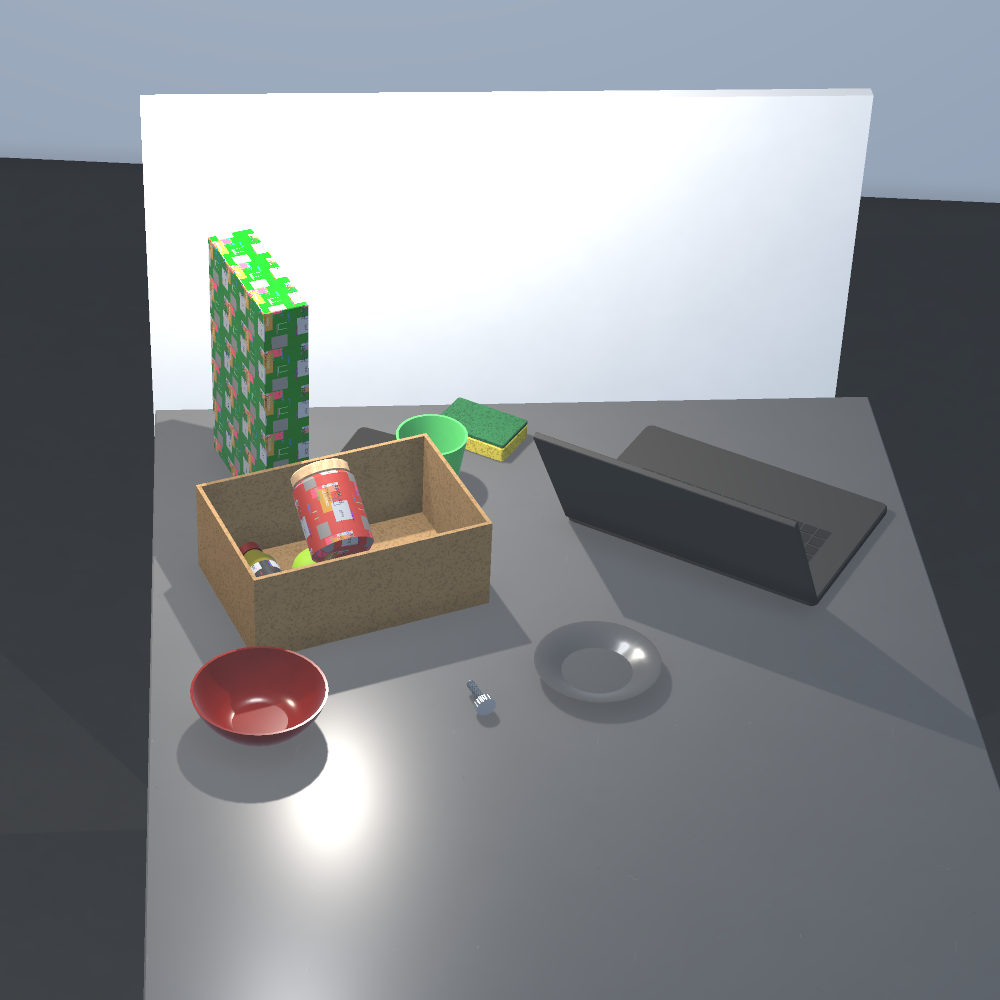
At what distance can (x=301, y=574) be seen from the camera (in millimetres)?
3279

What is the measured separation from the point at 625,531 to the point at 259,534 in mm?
452

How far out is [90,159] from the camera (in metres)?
6.06

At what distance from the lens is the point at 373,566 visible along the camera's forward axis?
331.9cm

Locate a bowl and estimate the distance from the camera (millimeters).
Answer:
(259, 695), 3267 millimeters

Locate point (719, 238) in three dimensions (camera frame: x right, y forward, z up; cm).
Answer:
(30.2, 390.6, 36.0)

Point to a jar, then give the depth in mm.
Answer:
(330, 510), 3332 mm

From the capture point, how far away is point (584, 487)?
3450 mm

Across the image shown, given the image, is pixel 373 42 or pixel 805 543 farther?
pixel 373 42

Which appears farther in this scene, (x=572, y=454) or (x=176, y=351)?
(x=176, y=351)

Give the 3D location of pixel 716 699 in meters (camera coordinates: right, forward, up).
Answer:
(0.252, 3.300, -0.232)

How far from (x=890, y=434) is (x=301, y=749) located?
2379 mm

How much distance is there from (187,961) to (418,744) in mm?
418

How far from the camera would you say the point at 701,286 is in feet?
12.96

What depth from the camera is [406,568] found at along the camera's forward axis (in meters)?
3.34

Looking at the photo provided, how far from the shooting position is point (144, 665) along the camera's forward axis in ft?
15.48

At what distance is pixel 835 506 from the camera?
3.60 metres

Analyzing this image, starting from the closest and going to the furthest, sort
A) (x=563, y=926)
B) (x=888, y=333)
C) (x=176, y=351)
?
(x=563, y=926) < (x=176, y=351) < (x=888, y=333)

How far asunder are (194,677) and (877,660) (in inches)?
31.83
